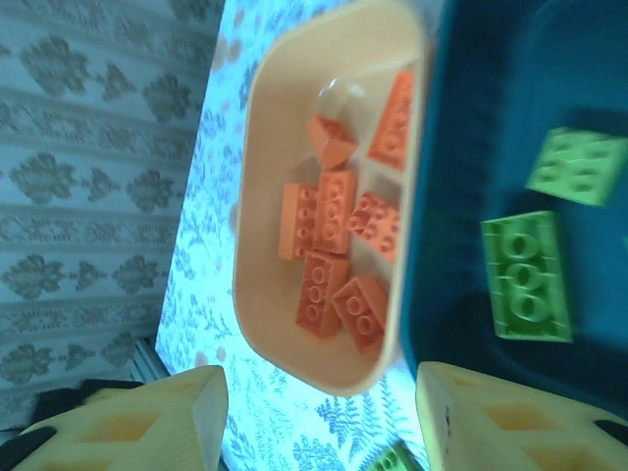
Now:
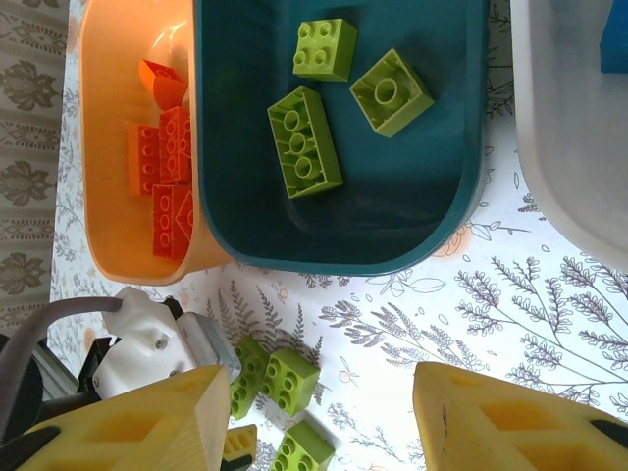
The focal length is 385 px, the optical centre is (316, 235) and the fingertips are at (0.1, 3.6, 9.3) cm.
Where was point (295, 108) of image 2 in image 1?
[527, 232]
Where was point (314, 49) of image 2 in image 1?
[574, 170]
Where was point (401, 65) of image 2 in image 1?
out of view
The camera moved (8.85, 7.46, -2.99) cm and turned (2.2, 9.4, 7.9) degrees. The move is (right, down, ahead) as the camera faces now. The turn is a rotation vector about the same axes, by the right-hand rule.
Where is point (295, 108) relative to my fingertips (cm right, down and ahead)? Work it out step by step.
Same point in image 1: (527, 232)
Lens distortion: small
Without the rotation = (527, 232) rotated by (-2.2, -9.4, -7.9) degrees = (450, 224)
Disparity in x = 450 − 295 = 155 px
Pixels from centre = 450 − 316 = 134 px
Depth = (focal length × move right − pixels from centre × move ahead) / disparity = (385 × 8.85 − 134 × (-2.99)) / 155 = (3407.25 − (-400.66)) / 155 = 3807.91 / 155 = 24.6 cm
Right of the camera = (x − centre x) × depth / focal length = (295 − 316) × 24.6 / 385 = -1.3 cm
Down from the camera = (y − centre y) × depth / focal length = (108 − 235) × 24.6 / 385 = -8.1 cm
From the fingertips = (right, down, depth) − fingertips = (-1.3, -8.1, 24.6) − (0.1, 3.6, 9.3) = (-1.4, -11.7, 15.3) cm
Between the fingers? no
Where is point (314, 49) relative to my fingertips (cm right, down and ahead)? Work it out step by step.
Same point in image 1: (574, 170)
Lens distortion: small
Without the rotation = (574, 170) rotated by (-2.2, -9.4, -7.9) degrees = (481, 163)
Disparity in x = 481 − 314 = 167 px
Pixels from centre = 481 − 316 = 165 px
Depth = (focal length × move right − pixels from centre × move ahead) / disparity = (385 × 8.85 − 165 × (-2.99)) / 167 = (3407.25 − (-493.35)) / 167 = 3900.6 / 167 = 23.4 cm
Right of the camera = (x − centre x) × depth / focal length = (314 − 316) × 23.4 / 385 = -0.1 cm
Down from the camera = (y − centre y) × depth / focal length = (49 − 235) × 23.4 / 385 = -11.3 cm
From the fingertips = (right, down, depth) − fingertips = (-0.1, -11.3, 23.4) − (0.1, 3.6, 9.3) = (-0.2, -14.9, 14.1) cm
Between the fingers? no
